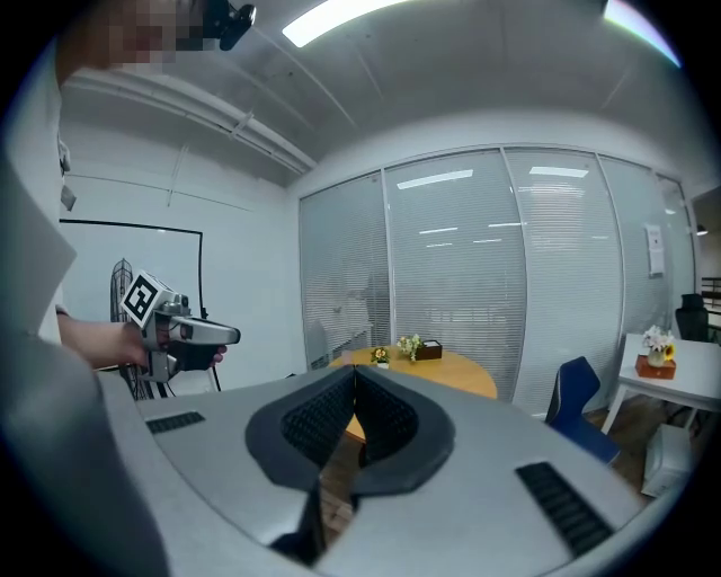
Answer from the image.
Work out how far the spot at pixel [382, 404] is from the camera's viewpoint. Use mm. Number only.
80
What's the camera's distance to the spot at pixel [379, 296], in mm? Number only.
1543
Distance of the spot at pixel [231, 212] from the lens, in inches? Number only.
56.7
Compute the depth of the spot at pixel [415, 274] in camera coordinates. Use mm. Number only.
1389
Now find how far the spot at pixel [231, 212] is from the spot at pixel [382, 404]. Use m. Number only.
2.060
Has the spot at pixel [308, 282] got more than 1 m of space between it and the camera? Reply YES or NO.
YES
